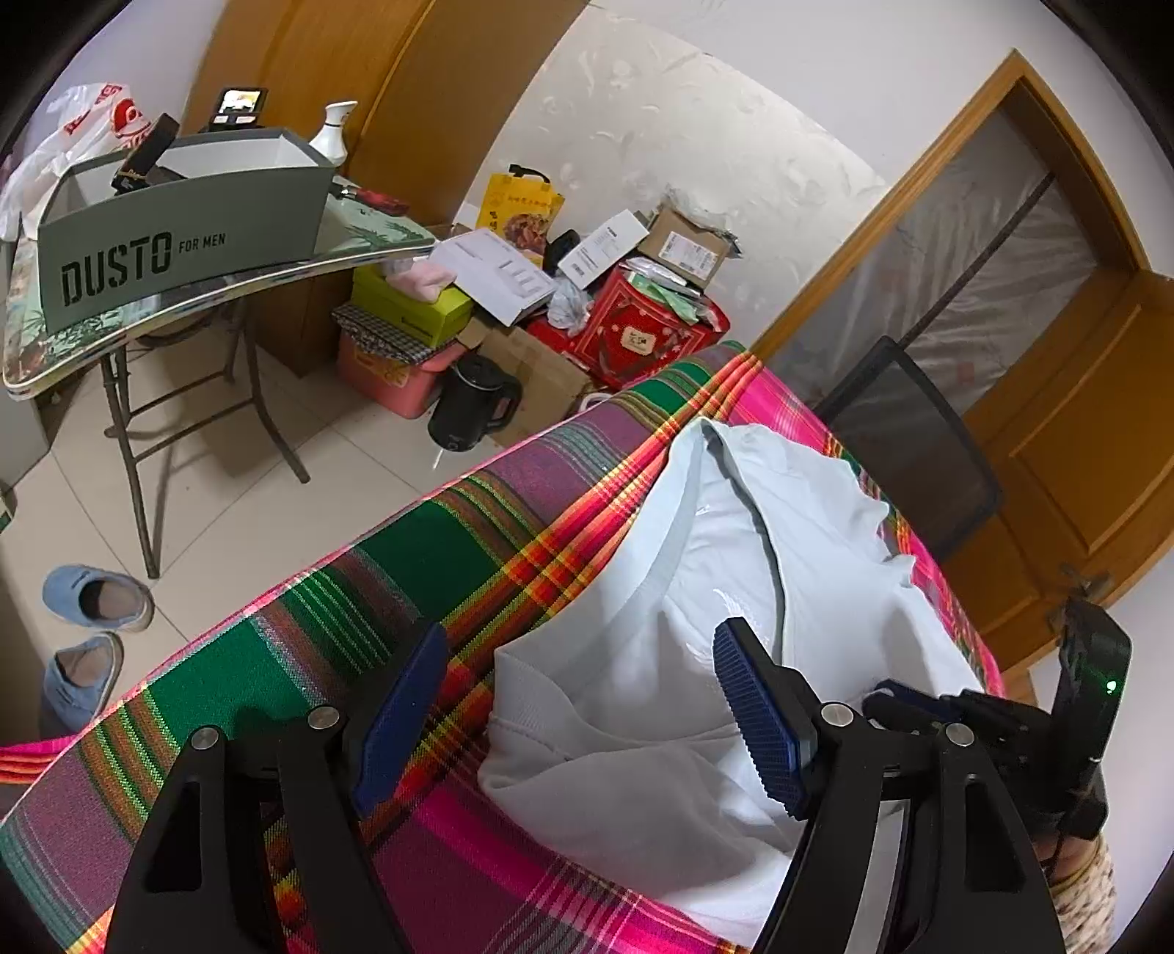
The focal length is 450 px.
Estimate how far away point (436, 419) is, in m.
1.078
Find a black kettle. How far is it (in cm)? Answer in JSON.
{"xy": [478, 398], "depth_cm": 102.0}
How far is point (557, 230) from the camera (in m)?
1.087
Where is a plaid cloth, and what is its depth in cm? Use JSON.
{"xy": [376, 336], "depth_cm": 88.0}
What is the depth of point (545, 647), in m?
0.130
